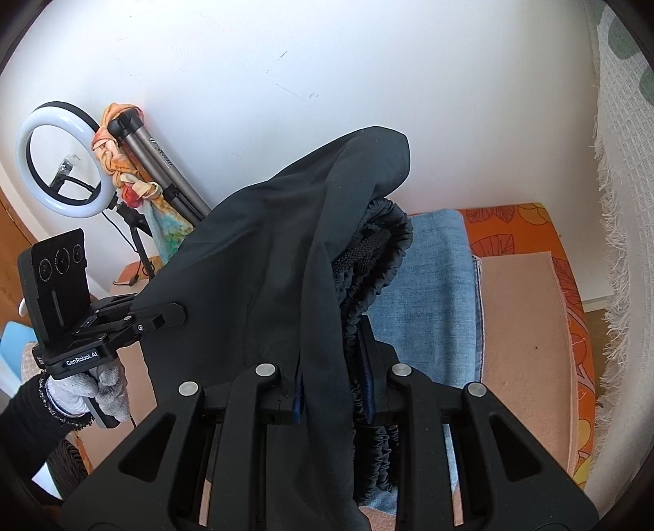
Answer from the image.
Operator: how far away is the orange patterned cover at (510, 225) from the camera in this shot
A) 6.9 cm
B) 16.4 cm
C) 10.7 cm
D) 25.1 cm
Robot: D) 25.1 cm
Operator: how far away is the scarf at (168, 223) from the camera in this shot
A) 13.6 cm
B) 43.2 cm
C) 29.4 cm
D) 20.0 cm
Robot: C) 29.4 cm
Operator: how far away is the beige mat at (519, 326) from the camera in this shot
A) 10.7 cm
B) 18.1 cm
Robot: B) 18.1 cm
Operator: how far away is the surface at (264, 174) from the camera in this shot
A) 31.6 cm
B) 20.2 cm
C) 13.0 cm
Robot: A) 31.6 cm
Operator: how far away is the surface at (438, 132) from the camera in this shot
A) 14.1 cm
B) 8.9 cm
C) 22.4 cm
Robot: C) 22.4 cm
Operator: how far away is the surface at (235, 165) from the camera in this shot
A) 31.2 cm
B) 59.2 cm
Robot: A) 31.2 cm
